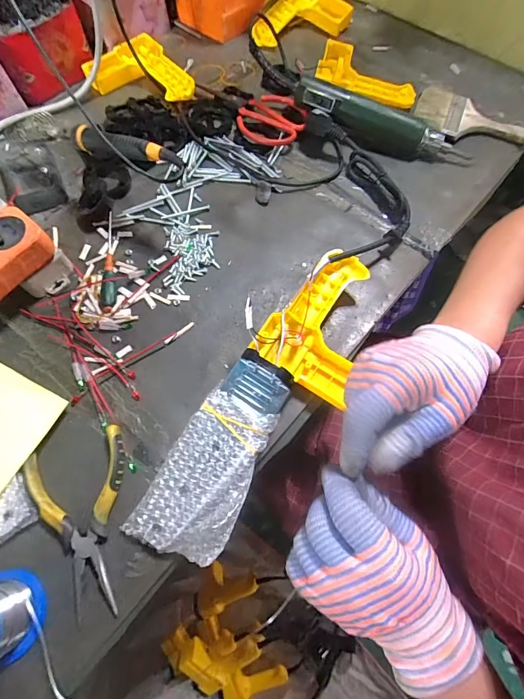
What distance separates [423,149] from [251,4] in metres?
0.414

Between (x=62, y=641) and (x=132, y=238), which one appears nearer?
(x=62, y=641)

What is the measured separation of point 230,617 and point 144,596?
821 millimetres

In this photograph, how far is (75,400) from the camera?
36.8cm

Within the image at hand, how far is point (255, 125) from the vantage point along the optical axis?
20.41 inches

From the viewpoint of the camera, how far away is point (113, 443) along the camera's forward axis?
1.128 feet

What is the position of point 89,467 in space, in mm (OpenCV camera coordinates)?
(-166, 113, 352)

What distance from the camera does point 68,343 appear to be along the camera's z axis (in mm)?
390

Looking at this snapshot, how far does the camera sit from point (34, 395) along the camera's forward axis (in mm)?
355

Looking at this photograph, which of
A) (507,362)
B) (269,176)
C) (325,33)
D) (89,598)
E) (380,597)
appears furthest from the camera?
(325,33)

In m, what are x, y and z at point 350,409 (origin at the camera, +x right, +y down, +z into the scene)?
(0.058, 0.040, 0.239)

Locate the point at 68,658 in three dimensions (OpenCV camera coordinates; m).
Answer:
(-0.151, 0.242, 0.287)

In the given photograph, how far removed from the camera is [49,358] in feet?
1.270

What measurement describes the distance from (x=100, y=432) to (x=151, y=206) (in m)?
0.285

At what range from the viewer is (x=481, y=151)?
51.8 cm

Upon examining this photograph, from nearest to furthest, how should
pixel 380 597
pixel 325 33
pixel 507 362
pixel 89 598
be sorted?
pixel 380 597, pixel 507 362, pixel 89 598, pixel 325 33

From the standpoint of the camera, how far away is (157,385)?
0.377m

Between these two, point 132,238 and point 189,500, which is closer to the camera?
point 189,500

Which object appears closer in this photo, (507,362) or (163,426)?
(507,362)

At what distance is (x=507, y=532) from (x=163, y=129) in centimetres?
58.5

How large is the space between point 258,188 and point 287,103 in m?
0.171

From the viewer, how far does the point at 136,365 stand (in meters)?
0.384

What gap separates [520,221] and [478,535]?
288mm
